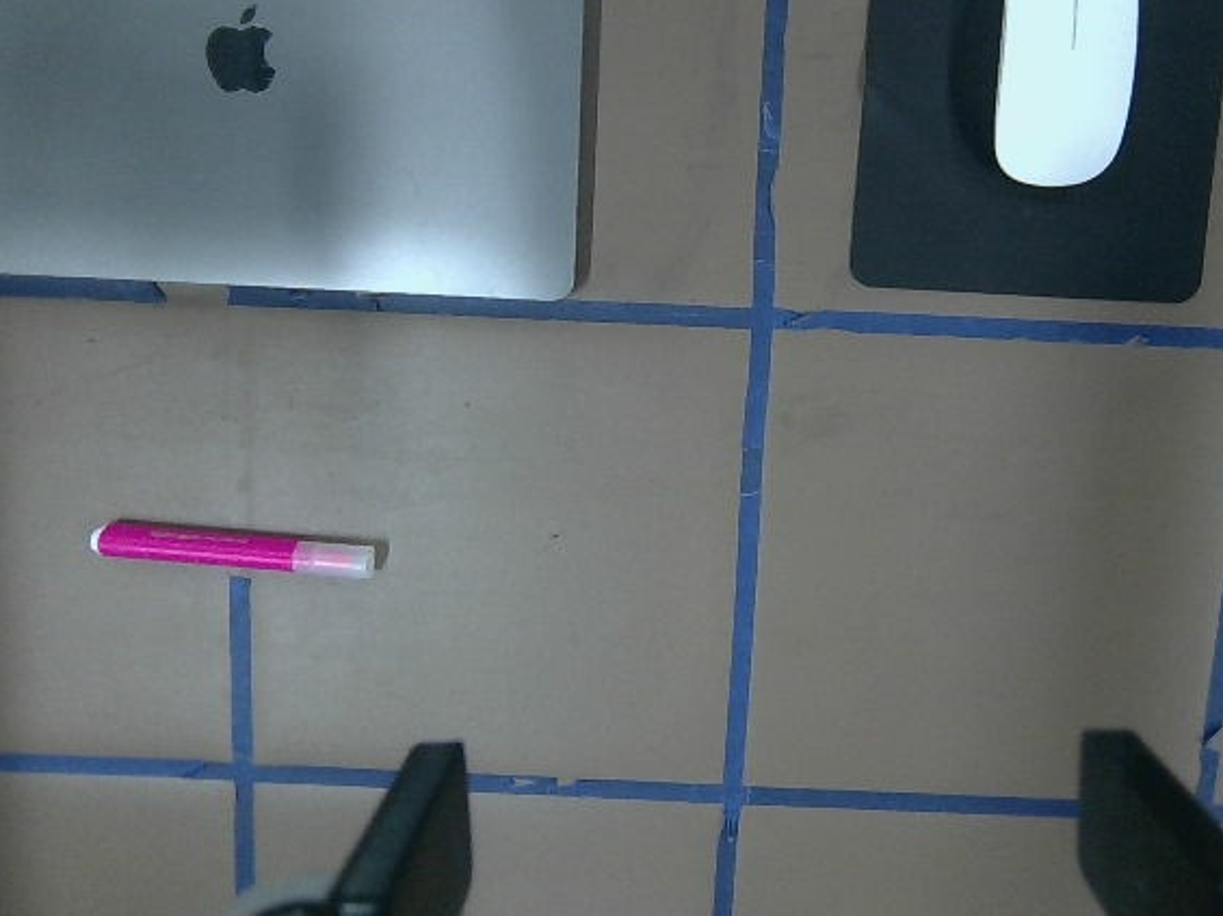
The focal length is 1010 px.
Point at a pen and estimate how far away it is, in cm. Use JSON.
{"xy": [237, 551], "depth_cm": 48.2}
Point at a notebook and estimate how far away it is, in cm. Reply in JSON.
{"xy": [323, 161], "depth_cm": 45.7}
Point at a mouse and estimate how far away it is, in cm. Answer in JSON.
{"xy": [1068, 53], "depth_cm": 43.7}
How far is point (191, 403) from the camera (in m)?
0.481
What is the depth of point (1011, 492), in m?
0.487
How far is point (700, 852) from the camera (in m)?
0.512
